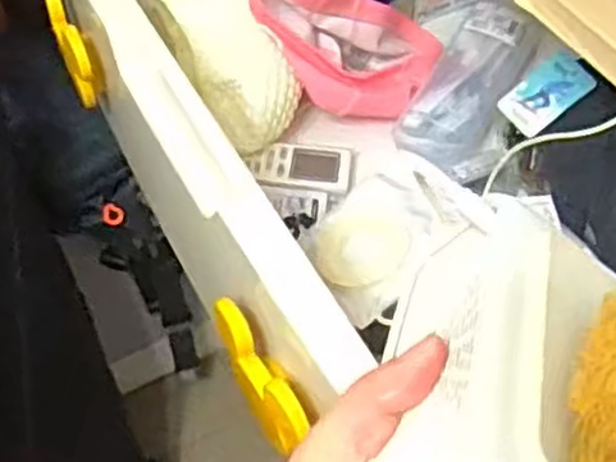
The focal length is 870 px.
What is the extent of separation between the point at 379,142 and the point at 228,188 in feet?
0.81

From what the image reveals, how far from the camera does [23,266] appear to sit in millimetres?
951

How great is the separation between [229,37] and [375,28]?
130 mm

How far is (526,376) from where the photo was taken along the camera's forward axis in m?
0.23

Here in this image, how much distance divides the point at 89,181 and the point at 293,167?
407mm

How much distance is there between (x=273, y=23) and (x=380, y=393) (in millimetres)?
487

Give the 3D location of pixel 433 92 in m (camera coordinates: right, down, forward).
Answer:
(0.106, -0.116, 0.724)

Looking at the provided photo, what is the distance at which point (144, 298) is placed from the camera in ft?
4.29

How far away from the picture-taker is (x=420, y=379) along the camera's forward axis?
254 millimetres

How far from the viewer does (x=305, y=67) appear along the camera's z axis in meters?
0.71

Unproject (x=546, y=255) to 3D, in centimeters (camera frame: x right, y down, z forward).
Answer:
(7.5, 0.8, 27.1)

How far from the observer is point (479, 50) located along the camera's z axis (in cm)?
75.5

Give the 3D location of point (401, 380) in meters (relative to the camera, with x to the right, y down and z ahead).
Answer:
(0.028, 0.044, 0.254)

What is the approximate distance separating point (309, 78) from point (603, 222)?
0.26m

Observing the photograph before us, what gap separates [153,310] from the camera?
4.310 ft

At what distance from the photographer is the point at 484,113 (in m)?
0.72

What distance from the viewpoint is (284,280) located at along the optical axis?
0.48 m

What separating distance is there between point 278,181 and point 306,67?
3.85 inches
